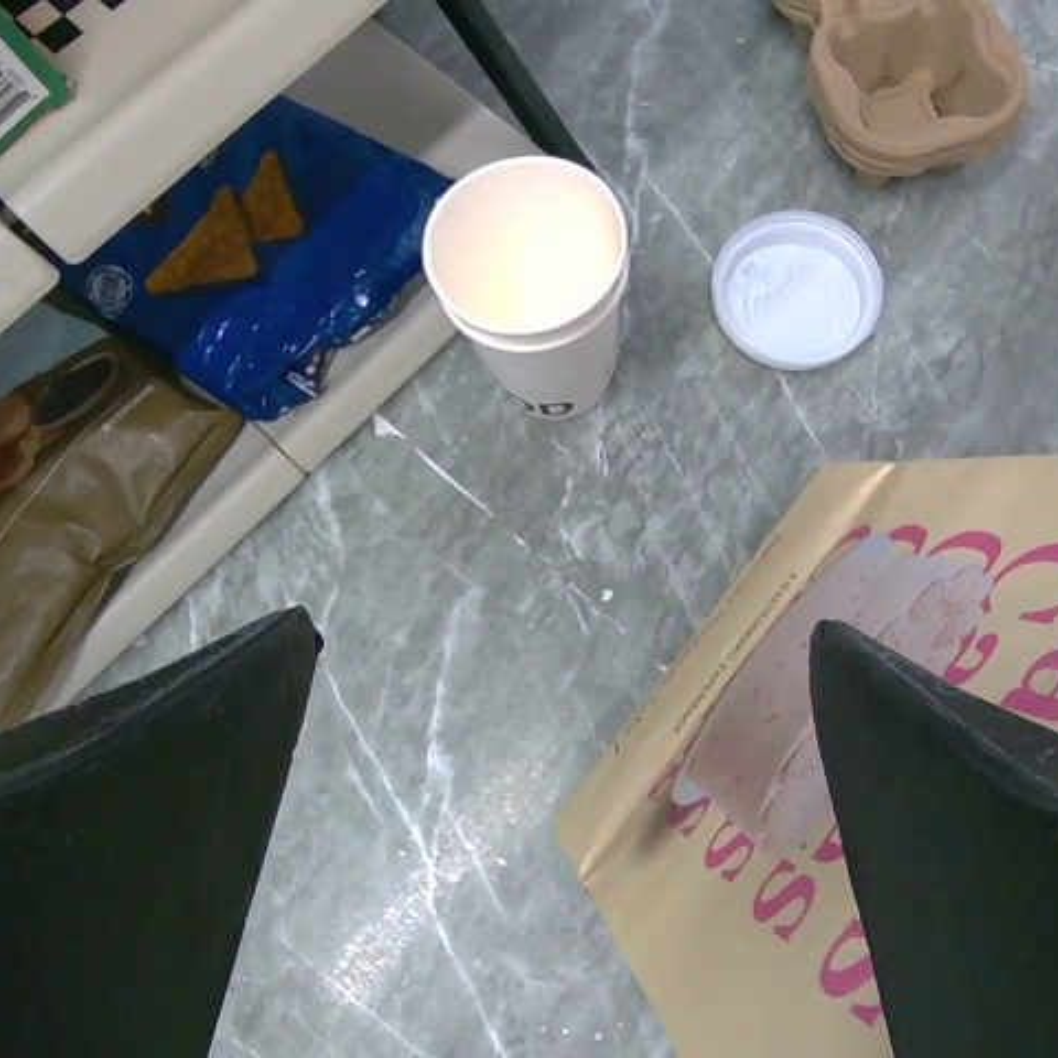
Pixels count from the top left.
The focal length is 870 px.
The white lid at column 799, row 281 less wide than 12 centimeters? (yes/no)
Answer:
Yes
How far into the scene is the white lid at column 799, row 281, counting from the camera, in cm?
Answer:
Approx. 48.4 centimeters
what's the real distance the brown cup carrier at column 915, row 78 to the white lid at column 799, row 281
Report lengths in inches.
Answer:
Approx. 5.7 inches
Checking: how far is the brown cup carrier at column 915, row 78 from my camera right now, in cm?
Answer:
Approx. 49.9 centimeters
